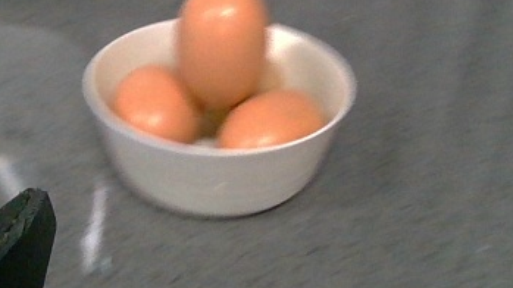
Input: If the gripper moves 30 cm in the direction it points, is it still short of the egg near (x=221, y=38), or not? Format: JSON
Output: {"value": false}
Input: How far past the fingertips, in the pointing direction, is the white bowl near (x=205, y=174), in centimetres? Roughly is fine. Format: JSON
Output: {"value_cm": 10}
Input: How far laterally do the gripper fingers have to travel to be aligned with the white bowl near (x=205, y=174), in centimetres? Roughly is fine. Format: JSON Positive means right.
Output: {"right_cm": -2}
